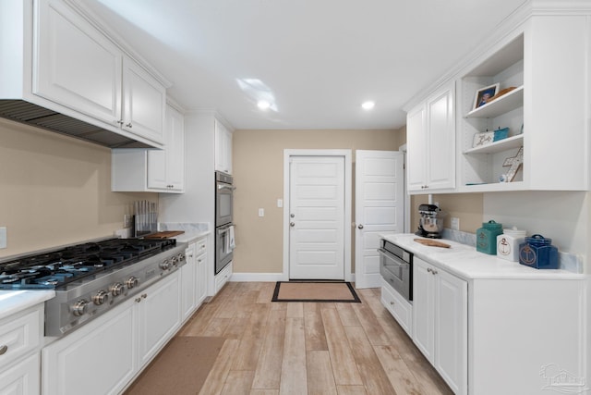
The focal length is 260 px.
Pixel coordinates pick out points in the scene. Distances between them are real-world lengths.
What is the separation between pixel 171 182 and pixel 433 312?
2.84 meters

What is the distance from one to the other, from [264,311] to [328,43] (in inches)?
111

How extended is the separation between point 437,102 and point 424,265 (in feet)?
5.01

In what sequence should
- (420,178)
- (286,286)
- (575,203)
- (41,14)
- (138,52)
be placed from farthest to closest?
(286,286), (420,178), (138,52), (575,203), (41,14)

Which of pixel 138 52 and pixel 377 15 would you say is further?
pixel 138 52

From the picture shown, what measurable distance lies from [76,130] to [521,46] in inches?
123

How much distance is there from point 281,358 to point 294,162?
9.07ft

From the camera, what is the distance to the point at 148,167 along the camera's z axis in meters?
2.54

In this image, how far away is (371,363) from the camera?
83.7 inches

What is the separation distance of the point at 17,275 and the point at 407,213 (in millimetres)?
4062

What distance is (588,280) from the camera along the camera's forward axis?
147 centimetres

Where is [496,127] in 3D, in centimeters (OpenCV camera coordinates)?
(165, -58, 213)

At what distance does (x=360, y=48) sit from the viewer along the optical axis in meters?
1.93

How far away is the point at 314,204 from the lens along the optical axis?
417 cm

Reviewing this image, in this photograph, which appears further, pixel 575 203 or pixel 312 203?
pixel 312 203

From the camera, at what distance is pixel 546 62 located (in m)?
1.51

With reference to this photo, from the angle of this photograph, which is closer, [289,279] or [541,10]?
[541,10]

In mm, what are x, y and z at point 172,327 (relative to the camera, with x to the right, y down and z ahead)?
(-1089, 1150, 2285)

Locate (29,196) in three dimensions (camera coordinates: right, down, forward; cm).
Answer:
(-174, -1, 169)

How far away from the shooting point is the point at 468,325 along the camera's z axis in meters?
1.54

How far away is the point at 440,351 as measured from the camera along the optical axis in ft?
5.92

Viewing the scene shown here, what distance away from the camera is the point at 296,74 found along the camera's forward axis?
234cm

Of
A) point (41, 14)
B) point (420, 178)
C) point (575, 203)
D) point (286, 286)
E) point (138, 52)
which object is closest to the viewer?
point (41, 14)
